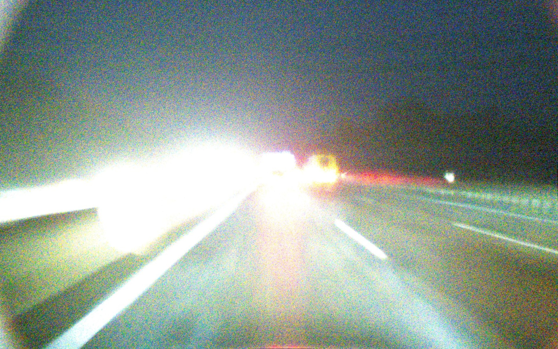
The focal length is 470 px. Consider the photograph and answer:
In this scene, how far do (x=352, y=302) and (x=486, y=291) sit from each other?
6.35 feet

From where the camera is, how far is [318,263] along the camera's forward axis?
7.93 m

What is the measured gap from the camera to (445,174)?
34.3m

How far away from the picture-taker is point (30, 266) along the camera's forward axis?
555cm

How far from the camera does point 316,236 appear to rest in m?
11.1

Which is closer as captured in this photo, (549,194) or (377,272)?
(377,272)

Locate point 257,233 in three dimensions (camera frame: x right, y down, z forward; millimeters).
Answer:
(-644, 1448, 11541)

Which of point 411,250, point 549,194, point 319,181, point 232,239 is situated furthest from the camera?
point 319,181

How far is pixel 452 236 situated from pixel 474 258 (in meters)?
3.24

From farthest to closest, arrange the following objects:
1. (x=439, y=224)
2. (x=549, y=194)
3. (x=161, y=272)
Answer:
(x=549, y=194), (x=439, y=224), (x=161, y=272)

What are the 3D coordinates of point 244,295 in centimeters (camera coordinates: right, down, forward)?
(-50, 151, 602)

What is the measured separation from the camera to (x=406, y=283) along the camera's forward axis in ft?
22.0

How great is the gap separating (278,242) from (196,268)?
3287mm

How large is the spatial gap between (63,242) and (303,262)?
12.7 feet

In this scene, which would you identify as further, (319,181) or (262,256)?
(319,181)

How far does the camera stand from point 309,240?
10785mm

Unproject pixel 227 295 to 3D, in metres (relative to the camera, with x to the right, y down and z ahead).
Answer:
(-0.72, 1.52, 6.06)

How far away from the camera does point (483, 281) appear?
6.69 metres

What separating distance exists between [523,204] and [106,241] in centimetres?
2209

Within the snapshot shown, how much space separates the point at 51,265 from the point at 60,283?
1.03ft

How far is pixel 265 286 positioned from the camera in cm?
653

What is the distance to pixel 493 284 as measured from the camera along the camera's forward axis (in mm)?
6568

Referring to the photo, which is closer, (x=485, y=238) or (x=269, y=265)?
(x=269, y=265)
